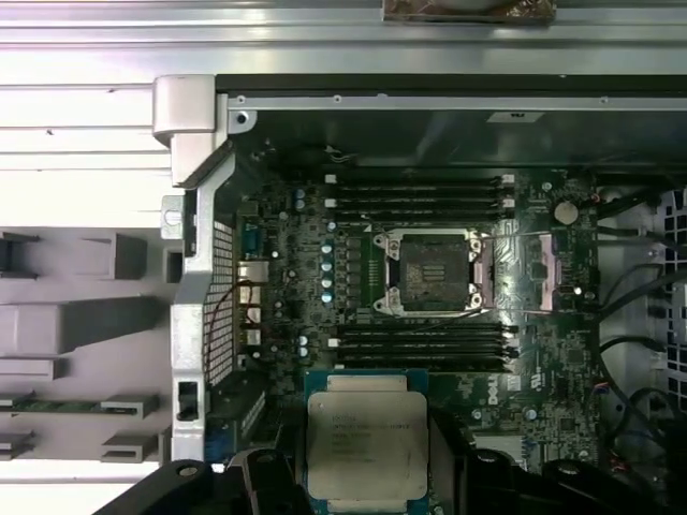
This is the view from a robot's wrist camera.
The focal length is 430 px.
(1) I need to know: is pixel (534,433) over 20 centimetres from the camera? Answer yes or no.
Solution: Yes
(2) I'm checking: the open socket at (432,274) further than 90 centimetres from the camera? Answer yes or no.
Solution: No
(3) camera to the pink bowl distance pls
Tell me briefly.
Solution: I don't see any pink bowl in this image.
